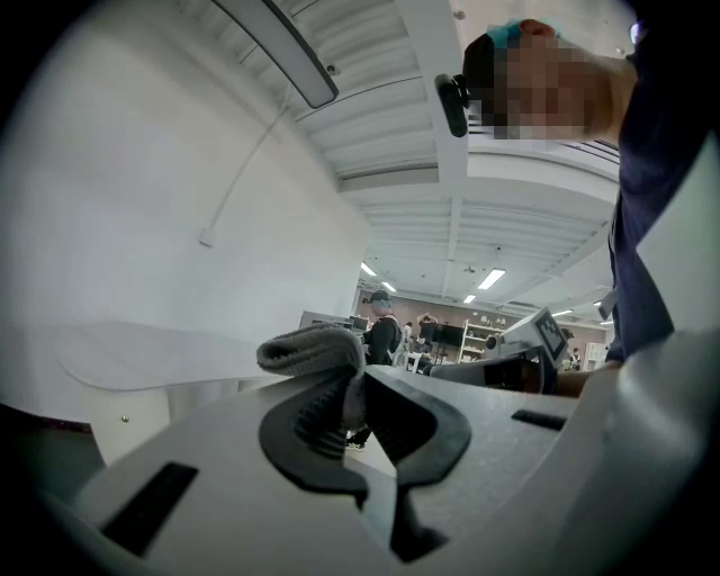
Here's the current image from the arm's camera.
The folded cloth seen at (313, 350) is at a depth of 104 mm.
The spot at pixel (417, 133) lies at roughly 1021 mm from the camera.
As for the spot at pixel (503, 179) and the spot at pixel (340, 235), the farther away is the spot at pixel (340, 235).
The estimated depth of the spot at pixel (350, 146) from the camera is 1303 mm.
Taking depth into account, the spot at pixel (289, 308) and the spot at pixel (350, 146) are 1583 mm apart.
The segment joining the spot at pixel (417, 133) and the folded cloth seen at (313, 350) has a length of 1617 mm.
